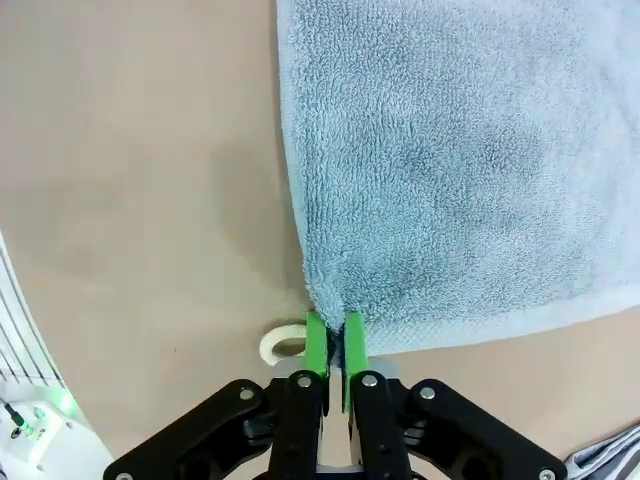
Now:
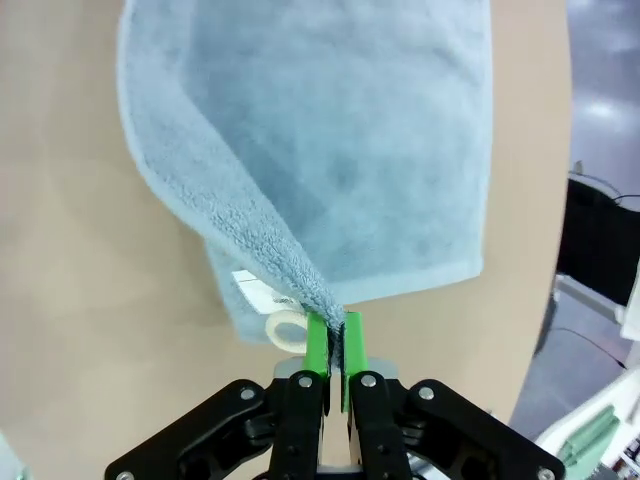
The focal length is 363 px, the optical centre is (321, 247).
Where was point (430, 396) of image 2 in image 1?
on the gripper
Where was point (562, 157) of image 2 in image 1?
out of view
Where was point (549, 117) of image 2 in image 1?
out of view
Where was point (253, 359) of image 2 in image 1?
[536, 372]
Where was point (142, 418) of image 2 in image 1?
hidden
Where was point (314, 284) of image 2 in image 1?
moved
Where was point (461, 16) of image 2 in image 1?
out of view
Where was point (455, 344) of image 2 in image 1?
out of view
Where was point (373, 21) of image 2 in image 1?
out of view
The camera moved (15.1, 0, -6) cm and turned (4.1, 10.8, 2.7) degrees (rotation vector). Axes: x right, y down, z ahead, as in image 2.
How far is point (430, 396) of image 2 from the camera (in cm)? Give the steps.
Match in image 1: it moves with the camera, so can't triangulate
Estimated depth ≈ 9.6 cm
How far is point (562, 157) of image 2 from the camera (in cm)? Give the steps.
Match in image 1: out of view, so can't triangulate
Estimated depth ≈ 29.0 cm
